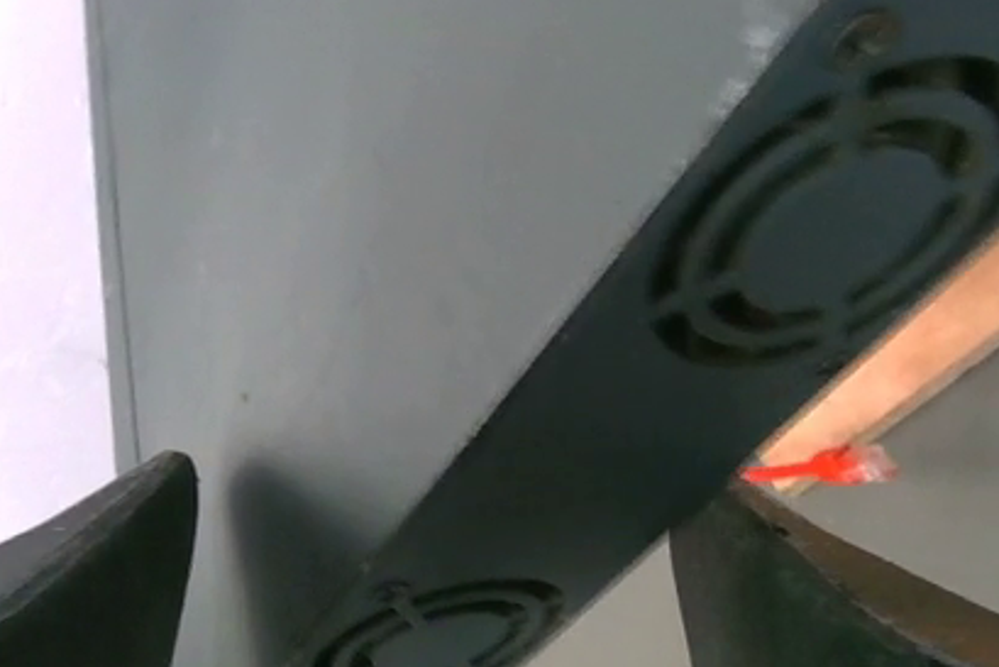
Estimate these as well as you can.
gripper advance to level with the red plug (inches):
4.5
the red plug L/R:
right
